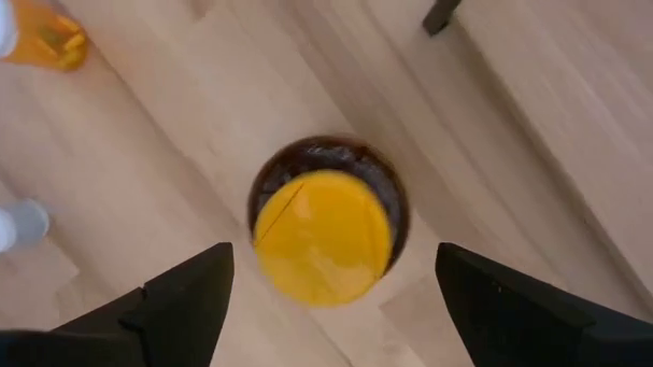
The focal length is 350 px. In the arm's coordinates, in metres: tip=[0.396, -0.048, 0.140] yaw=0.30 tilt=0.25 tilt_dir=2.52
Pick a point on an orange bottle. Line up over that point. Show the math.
Orange bottle: pixel (18, 32)
Where the gripper would land: (341, 251)
Gap right in the picture ≈ -0.189 m
Gap up in the picture ≈ 0.096 m
Picture right, in the arm's axes = (cos(yaw), sin(yaw)) = (cos(0.30), sin(0.30)) = (0.955, 0.296)
Picture up, in the arm's axes = (-sin(yaw), cos(yaw)) = (-0.296, 0.955)
Move = gap right * picture right + gap up * picture up = -0.189 * (0.955, 0.296) + 0.096 * (-0.296, 0.955) = (-0.209, 0.036) m
Target = tip + move = (0.396, -0.048) + (-0.209, 0.036) = (0.187, -0.012) m
Distance to move = sqrt((-0.209)^2 + 0.036^2) = 0.212 m
Lined up before moving (within 0.02 m)? 0.212 >= 0.02, so no
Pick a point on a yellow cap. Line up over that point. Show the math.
Yellow cap: pixel (322, 229)
Where the gripper would land: (341, 251)
Gap right in the picture ≈ -0.006 m
Gap up in the picture ≈ 0.006 m
Picture right, in the arm's axes = (cos(yaw), sin(yaw)) = (cos(0.30), sin(0.30)) = (0.955, 0.296)
Picture up, in the arm's axes = (-sin(yaw), cos(yaw)) = (-0.296, 0.955)
Move = gap right * picture right + gap up * picture up = -0.006 * (0.955, 0.296) + 0.006 * (-0.296, 0.955) = (-0.008, 0.004) m
Target = tip + move = (0.396, -0.048) + (-0.008, 0.004) = (0.388, -0.044) m
Distance to move = sqrt((-0.008)^2 + 0.004^2) = 0.009 m
Lined up before moving (within 0.02 m)? 0.009 < 0.02, so yes
